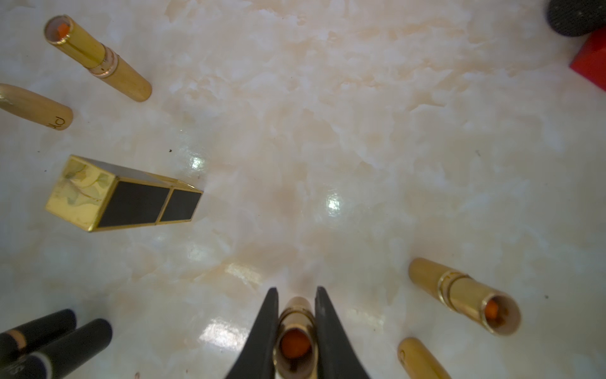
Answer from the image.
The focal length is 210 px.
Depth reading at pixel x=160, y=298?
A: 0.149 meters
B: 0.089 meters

A

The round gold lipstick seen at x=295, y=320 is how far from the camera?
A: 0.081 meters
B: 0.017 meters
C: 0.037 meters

A

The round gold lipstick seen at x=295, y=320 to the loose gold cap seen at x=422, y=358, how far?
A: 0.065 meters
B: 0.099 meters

B

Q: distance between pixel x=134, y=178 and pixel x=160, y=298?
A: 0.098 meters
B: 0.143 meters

A

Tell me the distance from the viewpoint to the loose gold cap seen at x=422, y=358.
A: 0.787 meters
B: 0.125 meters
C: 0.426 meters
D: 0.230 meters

B

